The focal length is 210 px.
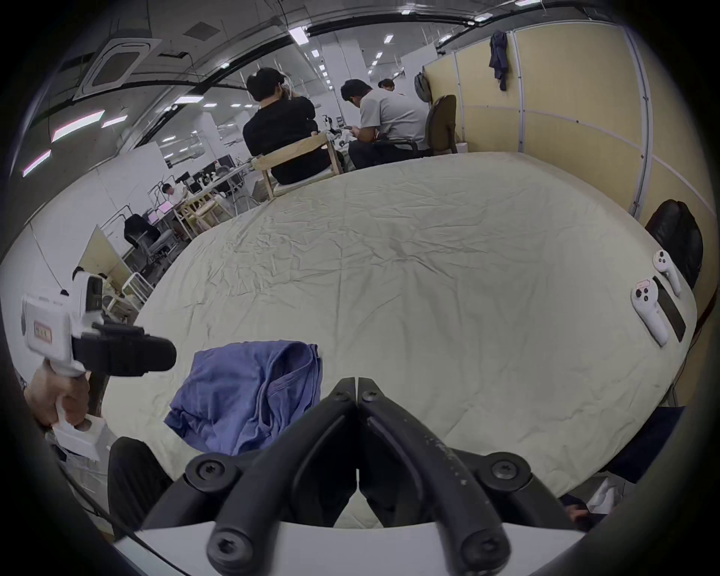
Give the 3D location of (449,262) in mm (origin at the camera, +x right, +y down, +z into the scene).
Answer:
(154, -45, 348)

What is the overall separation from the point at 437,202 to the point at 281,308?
459mm

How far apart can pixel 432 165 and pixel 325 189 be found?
459 millimetres

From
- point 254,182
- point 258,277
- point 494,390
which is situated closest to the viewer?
point 494,390

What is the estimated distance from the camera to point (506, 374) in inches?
7.88

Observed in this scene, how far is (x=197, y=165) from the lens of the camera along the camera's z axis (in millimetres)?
5127

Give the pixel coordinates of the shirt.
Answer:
[248, 394]

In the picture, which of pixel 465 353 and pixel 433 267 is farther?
pixel 433 267

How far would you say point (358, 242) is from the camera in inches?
18.18

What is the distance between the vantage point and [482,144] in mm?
1505

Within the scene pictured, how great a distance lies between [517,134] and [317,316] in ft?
5.974

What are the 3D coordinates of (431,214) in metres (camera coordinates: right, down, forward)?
(0.169, -0.178, 0.471)

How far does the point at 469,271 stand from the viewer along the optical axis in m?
0.322

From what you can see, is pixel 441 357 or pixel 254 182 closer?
pixel 441 357

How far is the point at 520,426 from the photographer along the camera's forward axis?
0.154 meters

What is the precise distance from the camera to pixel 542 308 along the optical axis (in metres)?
0.235

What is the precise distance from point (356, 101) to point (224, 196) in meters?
5.807

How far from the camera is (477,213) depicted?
1.409 feet
